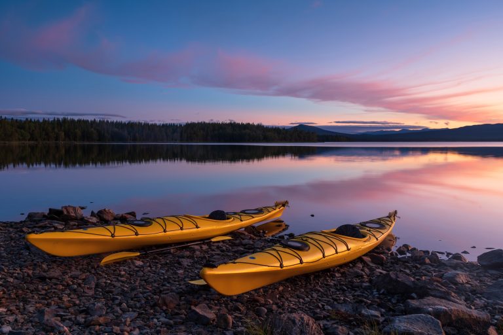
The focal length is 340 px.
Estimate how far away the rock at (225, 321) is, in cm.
465.6
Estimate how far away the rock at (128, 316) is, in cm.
482.0
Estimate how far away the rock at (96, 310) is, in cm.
487.1
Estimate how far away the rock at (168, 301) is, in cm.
519.9
